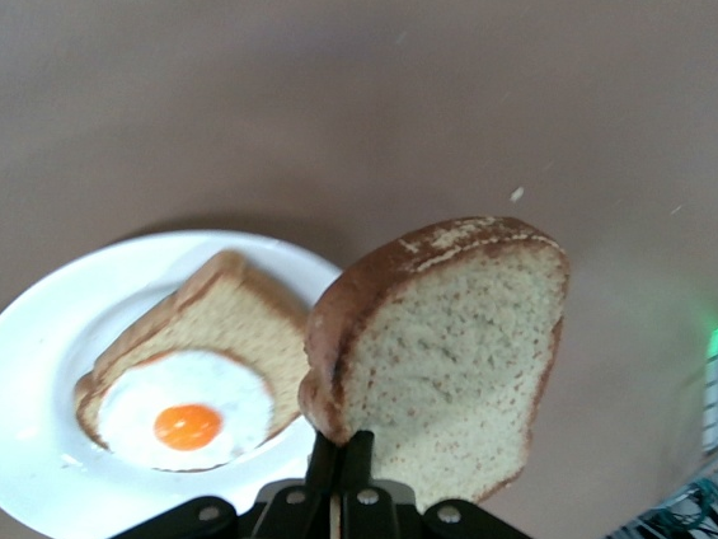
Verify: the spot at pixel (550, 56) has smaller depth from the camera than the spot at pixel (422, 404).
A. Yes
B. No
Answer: B
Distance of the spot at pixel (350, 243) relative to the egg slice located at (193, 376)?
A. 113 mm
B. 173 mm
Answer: A
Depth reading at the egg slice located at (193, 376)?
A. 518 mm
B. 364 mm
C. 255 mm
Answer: C
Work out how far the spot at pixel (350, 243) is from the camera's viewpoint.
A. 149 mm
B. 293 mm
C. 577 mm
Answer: B
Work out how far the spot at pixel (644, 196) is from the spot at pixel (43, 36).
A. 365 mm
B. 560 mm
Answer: A
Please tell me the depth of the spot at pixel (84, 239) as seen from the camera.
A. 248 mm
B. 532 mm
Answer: A
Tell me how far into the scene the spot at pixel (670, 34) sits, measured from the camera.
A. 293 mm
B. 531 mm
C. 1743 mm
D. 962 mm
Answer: A
